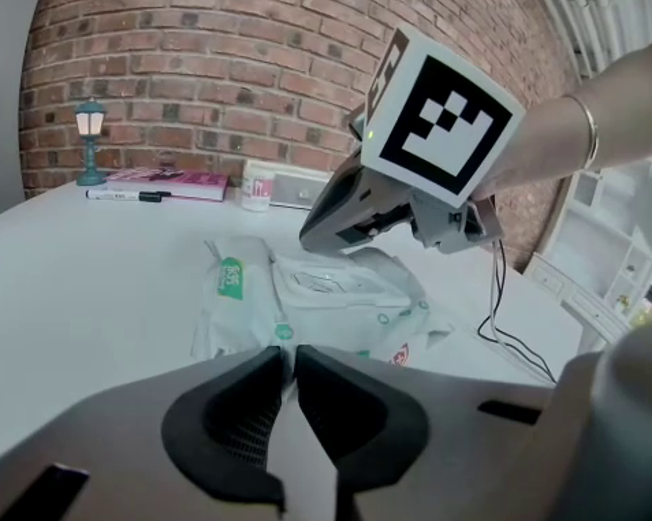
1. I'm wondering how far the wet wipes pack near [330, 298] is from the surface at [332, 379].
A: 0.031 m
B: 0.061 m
B
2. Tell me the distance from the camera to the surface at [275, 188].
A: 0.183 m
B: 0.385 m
B
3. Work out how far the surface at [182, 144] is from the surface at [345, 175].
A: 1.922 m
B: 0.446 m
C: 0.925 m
B
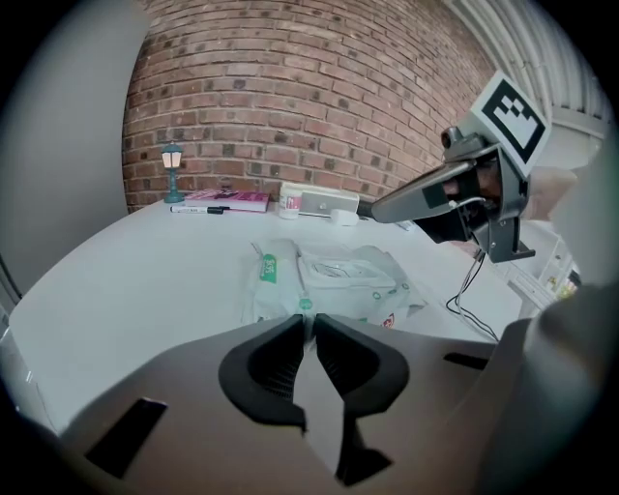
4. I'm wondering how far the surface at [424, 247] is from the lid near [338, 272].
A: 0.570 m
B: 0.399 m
B
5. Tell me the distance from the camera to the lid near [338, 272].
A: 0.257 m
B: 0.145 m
B
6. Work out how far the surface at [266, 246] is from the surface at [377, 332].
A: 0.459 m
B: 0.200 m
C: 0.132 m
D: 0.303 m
C
